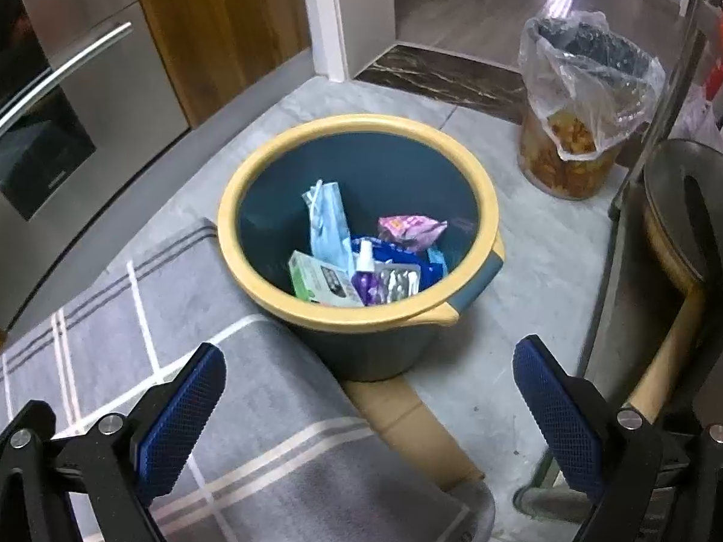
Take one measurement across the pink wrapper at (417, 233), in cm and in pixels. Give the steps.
Physical size ≈ 7.6 cm
Opposite edges: (378, 233), (442, 233)
Size in the image = 442 − 378 = 64 px
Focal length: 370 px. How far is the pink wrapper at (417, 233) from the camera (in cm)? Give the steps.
Depth = focal length × physical size ÷ size in the image = 370 × 7.6 ÷ 64 = 43.9 cm
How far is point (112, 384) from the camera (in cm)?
27.2
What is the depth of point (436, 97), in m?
0.888
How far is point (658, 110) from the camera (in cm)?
42.3
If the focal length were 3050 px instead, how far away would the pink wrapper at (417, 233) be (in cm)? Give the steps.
Depth = focal length × physical size ÷ size in the image = 3050 × 7.6 ÷ 64 = 362.2 cm
